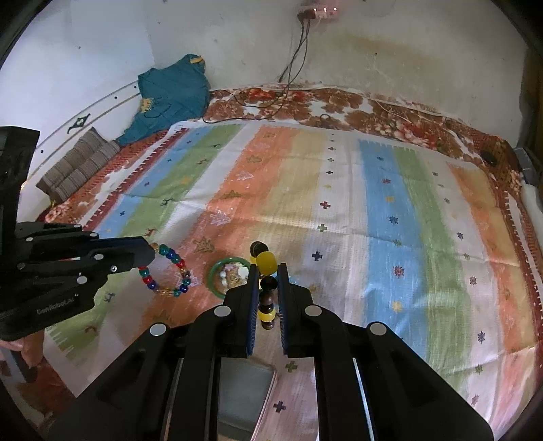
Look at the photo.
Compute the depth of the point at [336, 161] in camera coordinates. around 493 mm
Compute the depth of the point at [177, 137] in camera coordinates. around 678 mm
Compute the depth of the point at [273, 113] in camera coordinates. around 718 mm
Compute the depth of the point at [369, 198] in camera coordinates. around 399 mm
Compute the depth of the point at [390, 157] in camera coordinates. around 510 mm
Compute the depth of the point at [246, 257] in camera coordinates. around 333 mm
